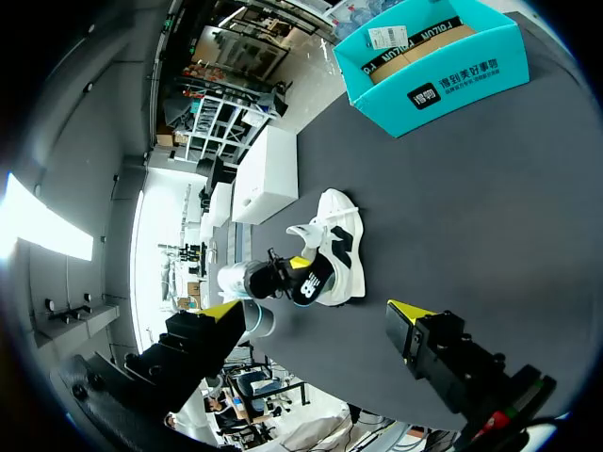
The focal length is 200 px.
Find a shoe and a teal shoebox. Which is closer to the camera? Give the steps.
Shoe: pixel (335, 225), depth ≈ 45.3 cm
Teal shoebox: pixel (407, 110), depth ≈ 30.9 cm
Comparison: 30.9 < 45.3
Closer to the camera: teal shoebox
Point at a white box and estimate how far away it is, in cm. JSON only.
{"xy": [267, 173], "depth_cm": 63.3}
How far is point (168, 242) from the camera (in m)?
3.642
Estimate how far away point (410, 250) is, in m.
0.363
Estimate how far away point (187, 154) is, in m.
3.998
